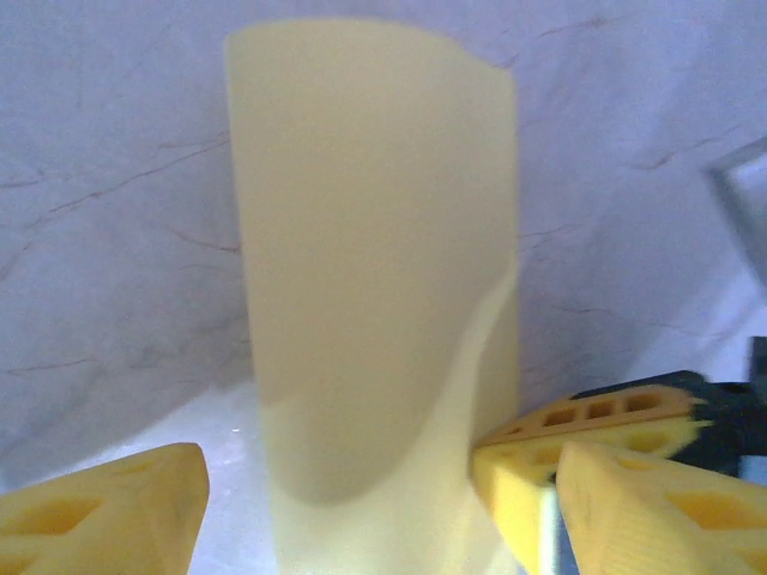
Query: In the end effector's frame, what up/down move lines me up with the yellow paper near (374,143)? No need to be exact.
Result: 5 cm up.
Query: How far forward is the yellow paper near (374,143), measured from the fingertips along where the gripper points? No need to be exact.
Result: 5 cm.
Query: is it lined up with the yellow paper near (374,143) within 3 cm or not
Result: No.
